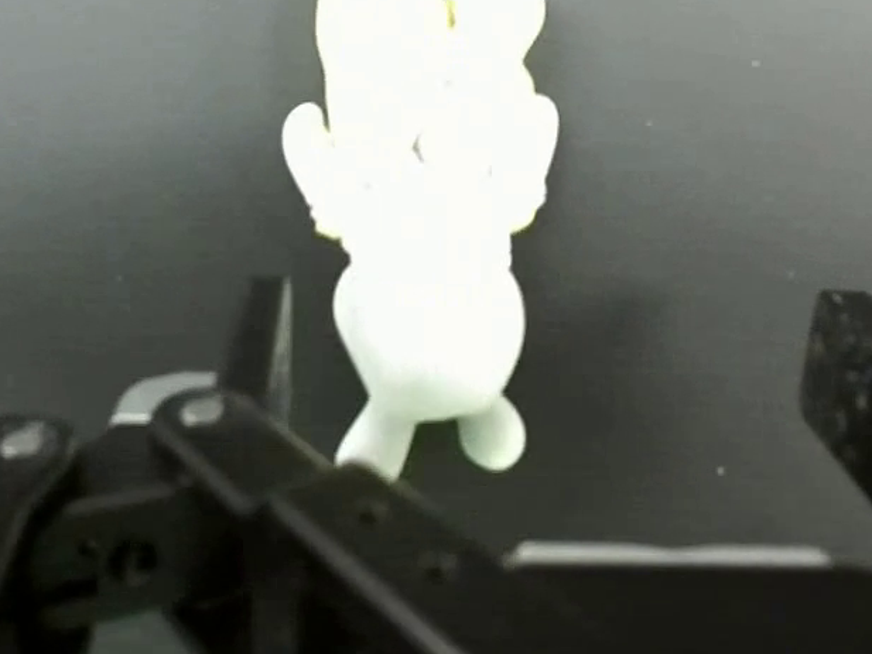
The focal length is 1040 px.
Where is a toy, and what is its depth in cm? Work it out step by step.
Location: (421, 150)
Edge pixels: (313, 216), (533, 216)
Apparent span = 533 - 313 = 220 px
True span ≈ 4.1 cm
Distance from the camera = focal length · true span / apparent span = 1040 · 4.1 / 220 = 19.4 cm
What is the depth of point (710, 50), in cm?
19.7
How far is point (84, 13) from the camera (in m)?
0.192
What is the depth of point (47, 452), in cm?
10.8
